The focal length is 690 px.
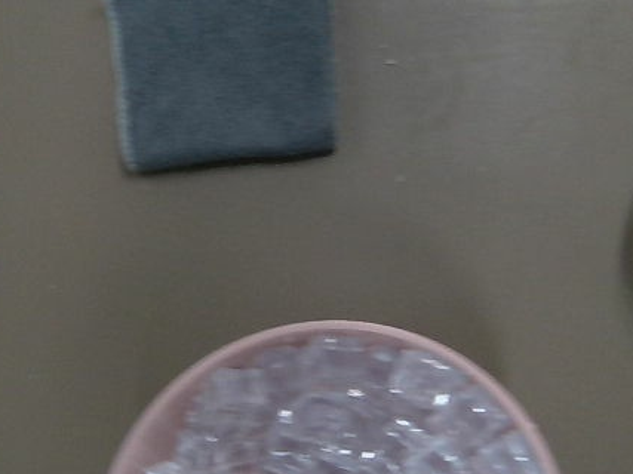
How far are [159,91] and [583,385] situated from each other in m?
0.29

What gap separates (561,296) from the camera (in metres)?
0.39

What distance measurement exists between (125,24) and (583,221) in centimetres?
28.8

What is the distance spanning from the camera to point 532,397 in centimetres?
38.0

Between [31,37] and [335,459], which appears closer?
[335,459]

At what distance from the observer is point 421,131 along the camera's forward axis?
0.40 metres

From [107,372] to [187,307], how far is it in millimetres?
60

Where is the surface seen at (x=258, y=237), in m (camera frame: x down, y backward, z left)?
(0.001, -0.399, 0.034)

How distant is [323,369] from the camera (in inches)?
12.47

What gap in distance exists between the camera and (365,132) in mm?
403

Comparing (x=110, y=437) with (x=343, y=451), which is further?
(x=110, y=437)

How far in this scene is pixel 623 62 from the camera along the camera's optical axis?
1.308 ft

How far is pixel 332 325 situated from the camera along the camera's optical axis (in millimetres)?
303

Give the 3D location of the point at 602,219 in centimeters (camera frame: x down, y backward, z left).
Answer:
(-1.0, -38.9, -16.2)

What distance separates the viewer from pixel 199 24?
0.41 m

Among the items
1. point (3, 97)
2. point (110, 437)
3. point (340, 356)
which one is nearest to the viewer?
point (340, 356)

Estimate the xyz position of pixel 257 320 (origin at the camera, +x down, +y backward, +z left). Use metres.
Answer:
(0.048, -0.393, 0.034)

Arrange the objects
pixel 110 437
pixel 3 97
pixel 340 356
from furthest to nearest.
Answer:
pixel 3 97, pixel 110 437, pixel 340 356

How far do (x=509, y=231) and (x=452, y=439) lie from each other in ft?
0.45

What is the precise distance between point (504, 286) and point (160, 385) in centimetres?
20.5

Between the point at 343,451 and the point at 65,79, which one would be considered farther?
the point at 65,79

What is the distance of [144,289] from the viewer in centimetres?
39.9

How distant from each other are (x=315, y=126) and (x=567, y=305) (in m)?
0.17
